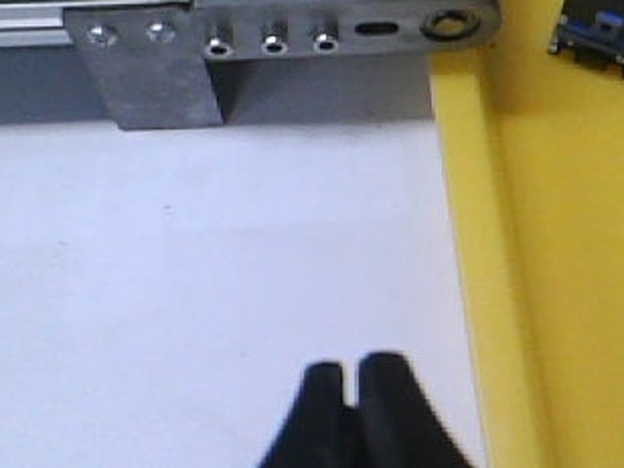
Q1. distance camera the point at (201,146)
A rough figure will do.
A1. ~32 centimetres

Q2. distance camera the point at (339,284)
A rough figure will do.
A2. ~30 centimetres

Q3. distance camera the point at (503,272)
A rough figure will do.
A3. ~27 centimetres

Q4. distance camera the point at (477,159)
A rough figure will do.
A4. ~28 centimetres

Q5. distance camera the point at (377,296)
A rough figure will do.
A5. ~30 centimetres

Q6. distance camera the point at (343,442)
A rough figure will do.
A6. ~9 centimetres

